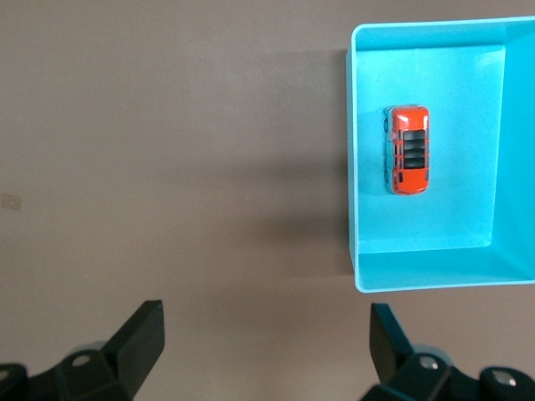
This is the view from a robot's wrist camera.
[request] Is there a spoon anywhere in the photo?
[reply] No, there isn't.
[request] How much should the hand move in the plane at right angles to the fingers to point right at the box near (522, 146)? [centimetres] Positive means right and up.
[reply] 31.4, 7.4
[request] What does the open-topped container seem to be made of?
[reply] It seems to be made of plastic.
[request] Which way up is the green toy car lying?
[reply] The toy car is orange-red rather than green, and its dark roof is facing the camera.
